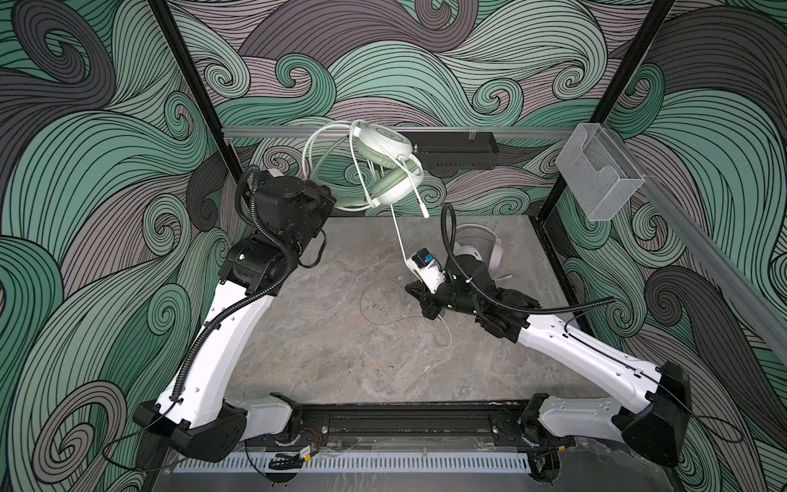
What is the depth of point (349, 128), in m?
0.53
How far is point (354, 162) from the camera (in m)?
0.54
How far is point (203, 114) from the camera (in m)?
0.92
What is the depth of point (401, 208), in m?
1.28
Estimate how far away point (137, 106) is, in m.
0.68
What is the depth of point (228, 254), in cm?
41.9
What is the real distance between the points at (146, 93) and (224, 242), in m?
0.48
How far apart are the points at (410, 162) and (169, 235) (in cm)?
67.0
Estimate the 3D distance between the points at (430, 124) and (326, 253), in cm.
59.2
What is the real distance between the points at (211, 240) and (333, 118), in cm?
55.6
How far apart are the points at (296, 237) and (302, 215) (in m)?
0.04
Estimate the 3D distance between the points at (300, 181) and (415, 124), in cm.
65.9
